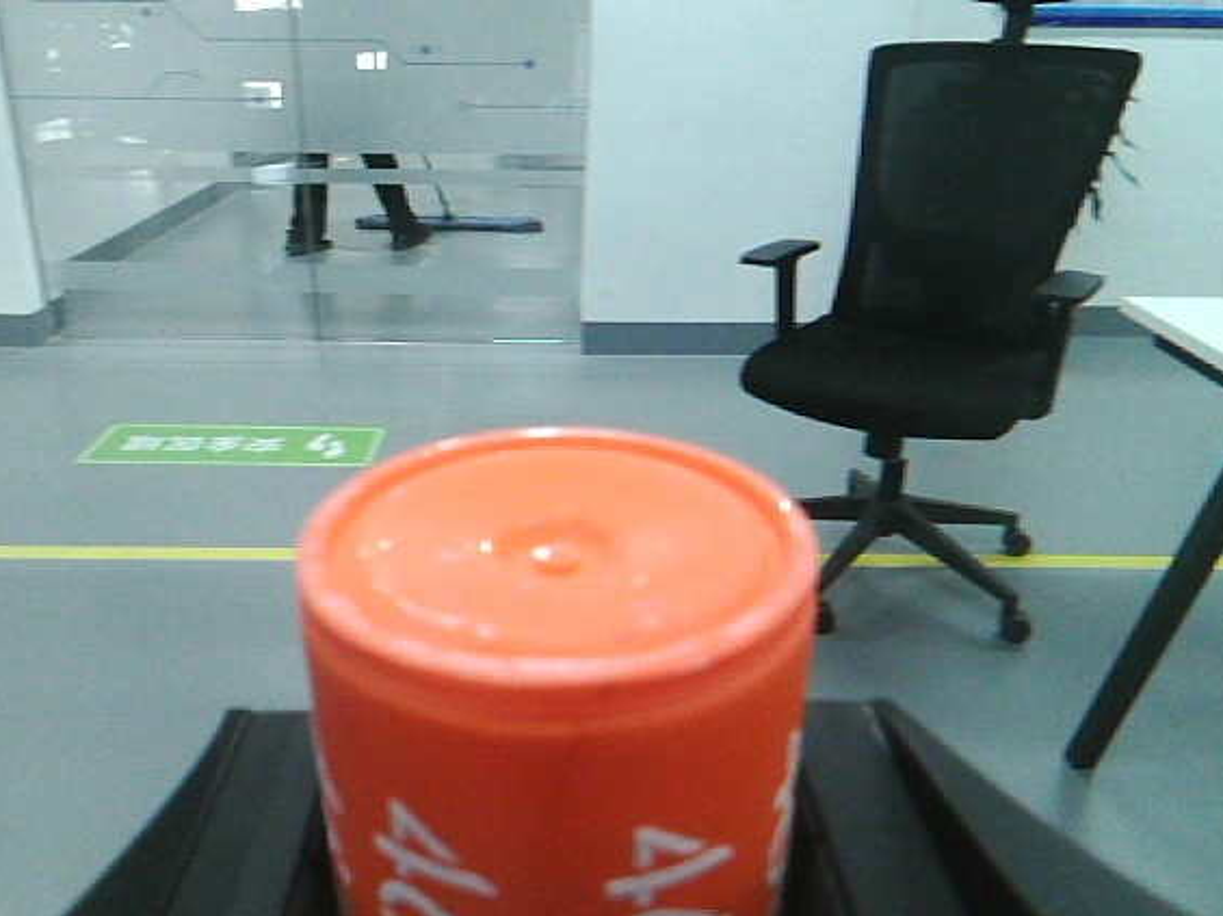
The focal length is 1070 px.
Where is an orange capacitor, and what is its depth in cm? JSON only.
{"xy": [557, 737], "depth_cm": 7.5}
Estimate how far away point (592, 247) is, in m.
3.46
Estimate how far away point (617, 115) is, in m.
3.31
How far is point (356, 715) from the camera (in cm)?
8.1
